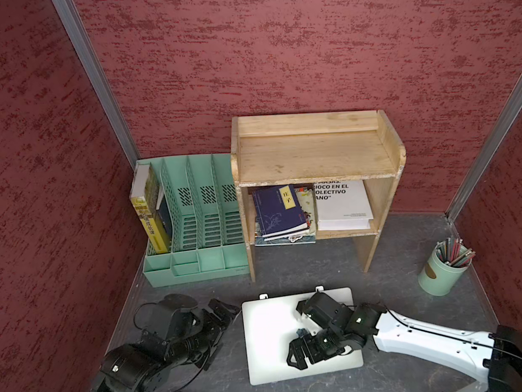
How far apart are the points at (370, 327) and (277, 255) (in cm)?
59.1
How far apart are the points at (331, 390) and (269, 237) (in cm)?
44.3
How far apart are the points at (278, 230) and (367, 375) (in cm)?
47.2
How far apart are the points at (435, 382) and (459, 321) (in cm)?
22.1
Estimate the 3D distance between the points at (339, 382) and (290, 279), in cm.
35.4
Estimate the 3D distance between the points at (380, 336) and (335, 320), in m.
0.105
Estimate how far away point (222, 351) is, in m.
0.878
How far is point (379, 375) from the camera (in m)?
0.846
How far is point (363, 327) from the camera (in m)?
0.564
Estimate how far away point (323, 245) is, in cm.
113.7
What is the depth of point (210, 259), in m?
1.027
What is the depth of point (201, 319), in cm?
60.2
